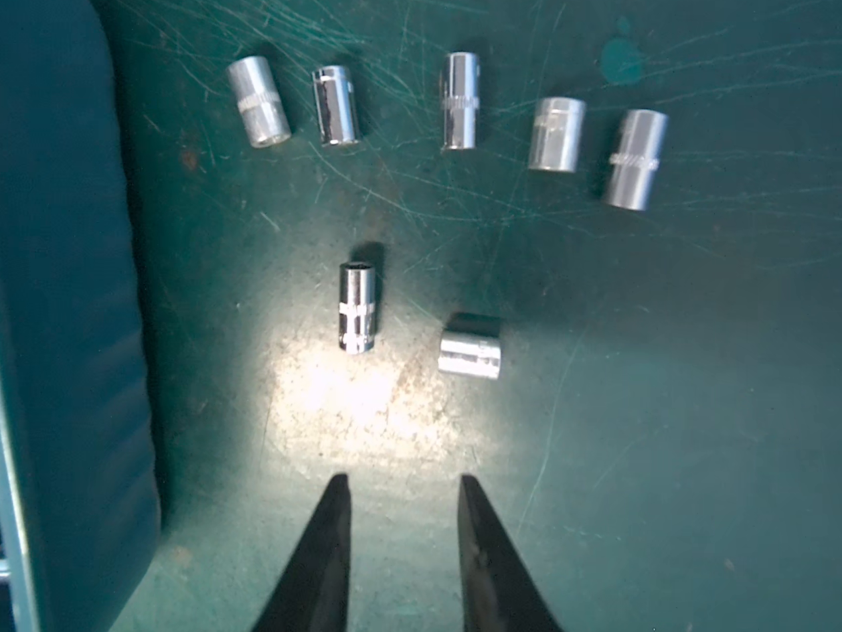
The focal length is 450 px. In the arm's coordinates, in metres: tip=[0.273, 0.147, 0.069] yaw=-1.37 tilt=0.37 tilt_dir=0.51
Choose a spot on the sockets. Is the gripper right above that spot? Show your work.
Sockets: pixel (460, 101)
Spot straight below the gripper: (413, 401)
Error right in the image ≈ 0.013 m
Error up in the image ≈ 0.090 m
Image right, in the arm's axes = (cos(yaw), sin(yaw)) = (cos(-1.37), sin(-1.37)) = (0.199, -0.980)
Image up, in the arm's axes = (-sin(yaw), cos(yaw)) = (0.980, 0.199)
Move = error right * image right + error up * image up = 0.013 * (0.199, -0.980) + 0.090 * (0.980, 0.199) = (0.091, 0.005) m
Goal = tip + move = (0.273, 0.147) + (0.091, 0.005) = (0.364, 0.152) m
Distance to move = sqrt(0.091^2 + 0.005^2) = 0.091 m
Lined up (within 0.02 m)? 0.091 >= 0.02, so no
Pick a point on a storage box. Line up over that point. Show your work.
Storage box: pixel (43, 219)
Spot straight below the gripper: (413, 401)
Error right in the image ≈ -0.088 m
Error up in the image ≈ 0.058 m
Image right, in the arm's axes = (cos(yaw), sin(yaw)) = (cos(-1.37), sin(-1.37)) = (0.199, -0.980)
Image up, in the arm's axes = (-sin(yaw), cos(yaw)) = (0.980, 0.199)
Move = error right * image right + error up * image up = -0.088 * (0.199, -0.980) + 0.058 * (0.980, 0.199) = (0.039, 0.098) m
Goal = tip + move = (0.273, 0.147) + (0.039, 0.098) = (0.312, 0.245) m
Distance to move = sqrt(0.039^2 + 0.098^2) = 0.105 m
Lined up before moving (within 0.02 m)? 0.105 >= 0.02, so no
